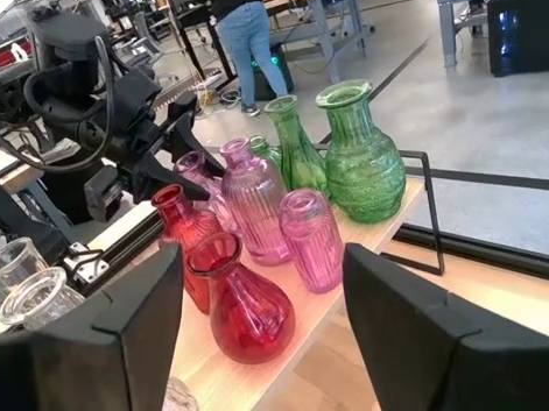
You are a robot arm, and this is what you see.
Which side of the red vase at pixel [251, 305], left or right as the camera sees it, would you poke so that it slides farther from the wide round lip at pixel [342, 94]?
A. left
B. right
B
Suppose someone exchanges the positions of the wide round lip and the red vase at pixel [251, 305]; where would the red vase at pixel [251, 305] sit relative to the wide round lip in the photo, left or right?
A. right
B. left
A
